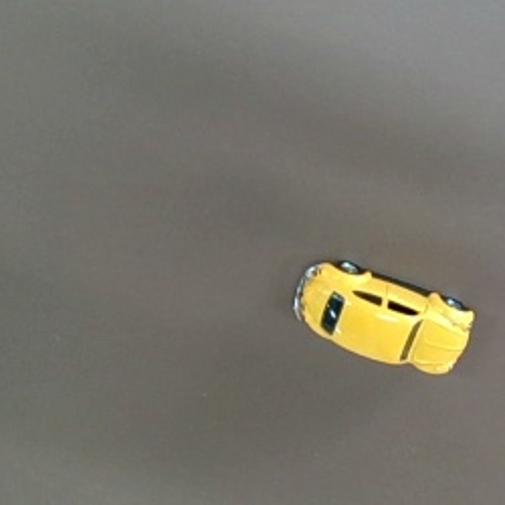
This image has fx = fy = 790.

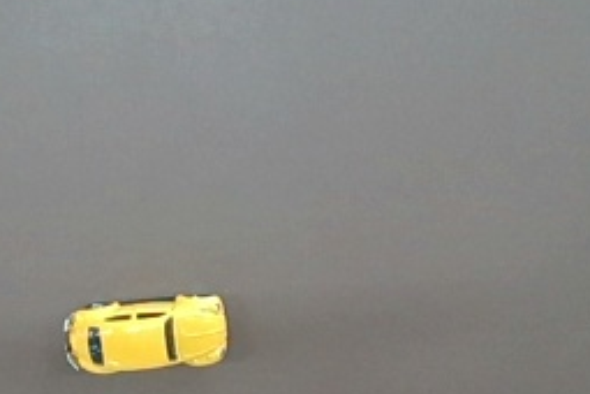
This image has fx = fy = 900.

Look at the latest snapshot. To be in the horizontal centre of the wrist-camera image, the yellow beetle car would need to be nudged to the right.
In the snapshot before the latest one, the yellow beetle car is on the right.
